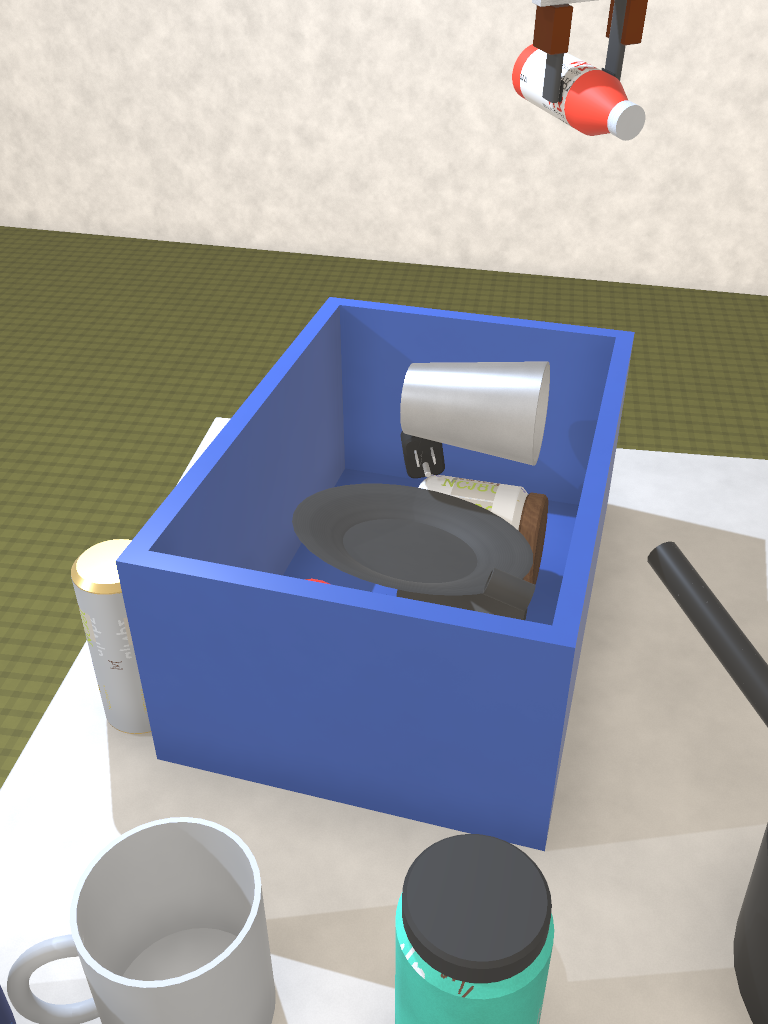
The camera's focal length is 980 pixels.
The jar located at column 472, row 935 lies at roughly forty centimetres from the camera.
The estimated depth of the mug located at column 162, row 931 from the camera is fifty-five centimetres.
The estimated depth of the bottle located at column 581, row 96 from the camera is eighty-six centimetres.
Comparing the plug located at column 422, row 456 and pixel column 401, row 628, the more distant object is the plug located at column 422, row 456.
